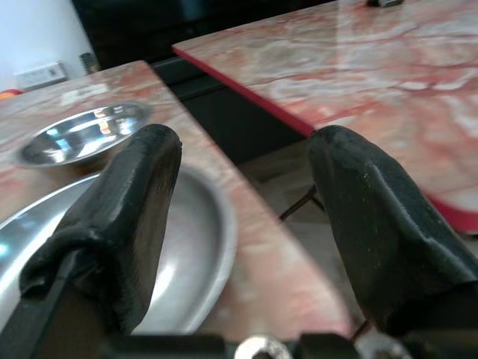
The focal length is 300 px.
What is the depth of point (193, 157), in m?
0.318
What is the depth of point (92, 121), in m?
0.358
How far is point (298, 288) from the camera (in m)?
0.171
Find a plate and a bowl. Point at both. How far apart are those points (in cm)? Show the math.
Plate: pixel (187, 232), depth: about 21.9 cm
Bowl: pixel (83, 134), depth: about 35.2 cm
Gap across the image: about 17.1 cm
Depth gap = 35.2 - 21.9 = 13.3 cm
Distance = sqrt(gap across the image^2 + depth gap^2) = sqrt(17.1^2 + 13.3^2) = 21.7 cm
